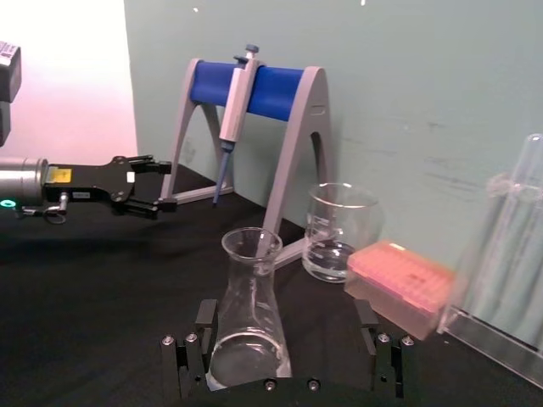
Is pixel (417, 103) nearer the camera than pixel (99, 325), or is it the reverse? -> pixel (99, 325)
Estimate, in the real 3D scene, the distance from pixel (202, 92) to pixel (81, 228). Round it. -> 0.30 m
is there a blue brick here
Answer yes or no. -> no
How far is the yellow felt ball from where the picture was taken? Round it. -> There isn't a yellow felt ball in this view.
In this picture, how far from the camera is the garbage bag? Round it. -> I can't find the garbage bag in this picture.
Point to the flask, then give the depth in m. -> (248, 317), 0.25 m
